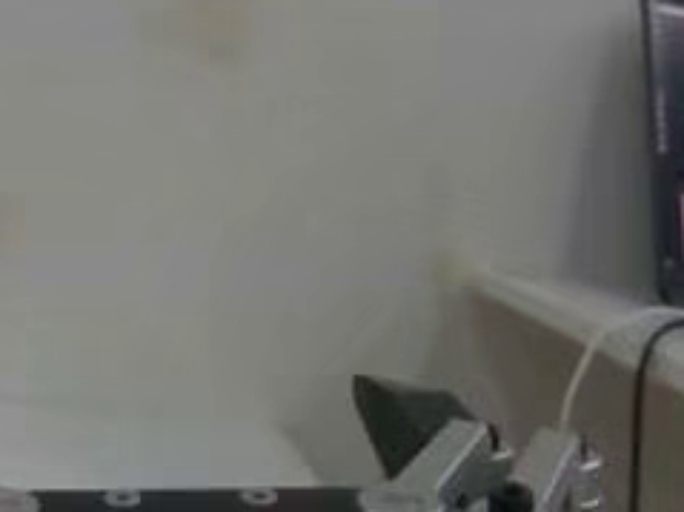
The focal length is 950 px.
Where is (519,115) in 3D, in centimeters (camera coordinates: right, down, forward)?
(13.9, -11.6, 81.2)

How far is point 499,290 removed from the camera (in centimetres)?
78.5

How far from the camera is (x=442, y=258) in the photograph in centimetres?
81.4

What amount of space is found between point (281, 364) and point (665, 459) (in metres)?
0.322

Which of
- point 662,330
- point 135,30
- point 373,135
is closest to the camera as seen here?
point 662,330

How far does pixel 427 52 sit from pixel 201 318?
278 millimetres

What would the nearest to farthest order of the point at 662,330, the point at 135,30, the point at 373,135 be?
1. the point at 662,330
2. the point at 135,30
3. the point at 373,135

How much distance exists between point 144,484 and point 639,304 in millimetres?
400

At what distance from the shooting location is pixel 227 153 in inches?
28.97

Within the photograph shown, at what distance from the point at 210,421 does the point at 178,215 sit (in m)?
0.172

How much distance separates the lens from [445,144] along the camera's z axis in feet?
2.608

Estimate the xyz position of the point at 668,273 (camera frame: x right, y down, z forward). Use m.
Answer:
(0.230, 0.010, 0.759)

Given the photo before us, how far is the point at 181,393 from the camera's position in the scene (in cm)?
76.4

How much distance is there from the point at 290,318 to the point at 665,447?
32.4 cm

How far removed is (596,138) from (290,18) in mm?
280

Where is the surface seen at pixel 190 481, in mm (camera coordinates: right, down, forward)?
(-106, 155, 655)

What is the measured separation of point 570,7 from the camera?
2.651ft

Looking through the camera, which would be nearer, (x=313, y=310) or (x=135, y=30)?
(x=135, y=30)

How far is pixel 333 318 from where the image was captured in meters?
0.792

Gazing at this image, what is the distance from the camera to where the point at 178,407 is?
76.5 centimetres

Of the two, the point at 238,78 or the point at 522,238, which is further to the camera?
the point at 522,238

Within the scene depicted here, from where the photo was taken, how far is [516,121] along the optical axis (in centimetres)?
81.2
